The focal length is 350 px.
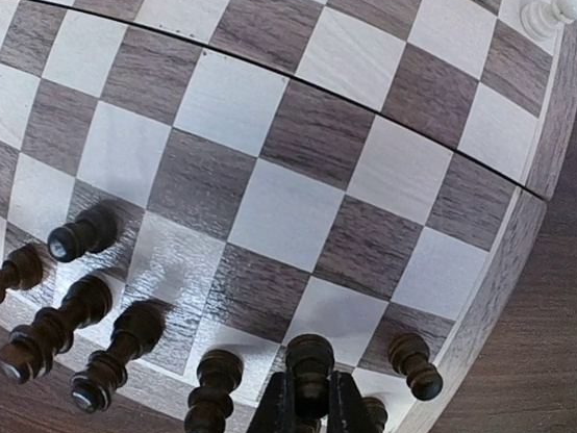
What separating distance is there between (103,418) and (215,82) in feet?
0.608

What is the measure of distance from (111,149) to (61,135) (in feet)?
0.076

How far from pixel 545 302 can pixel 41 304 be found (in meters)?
0.244

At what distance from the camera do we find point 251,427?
2.69 inches

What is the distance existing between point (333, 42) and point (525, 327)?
169 millimetres

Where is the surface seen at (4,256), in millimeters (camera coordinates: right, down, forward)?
(-122, 19, 118)

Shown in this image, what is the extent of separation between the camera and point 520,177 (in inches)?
4.48

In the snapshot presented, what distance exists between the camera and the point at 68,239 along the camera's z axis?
91 millimetres

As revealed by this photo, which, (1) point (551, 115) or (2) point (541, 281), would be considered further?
(2) point (541, 281)

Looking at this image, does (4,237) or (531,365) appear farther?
(531,365)

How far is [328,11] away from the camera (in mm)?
104

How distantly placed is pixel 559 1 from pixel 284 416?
15.5cm

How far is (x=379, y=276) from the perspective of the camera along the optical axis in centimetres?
11.9

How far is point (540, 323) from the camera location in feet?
0.503

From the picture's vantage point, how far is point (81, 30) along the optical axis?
10.3 cm

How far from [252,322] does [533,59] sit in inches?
5.83

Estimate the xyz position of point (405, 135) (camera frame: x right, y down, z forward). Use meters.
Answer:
(0.039, -0.027, 0.111)

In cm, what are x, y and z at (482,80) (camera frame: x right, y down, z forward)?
(7.0, -4.9, 10.8)

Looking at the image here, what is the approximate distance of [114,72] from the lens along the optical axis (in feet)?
0.348

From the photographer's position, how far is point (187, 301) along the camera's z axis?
0.396 ft
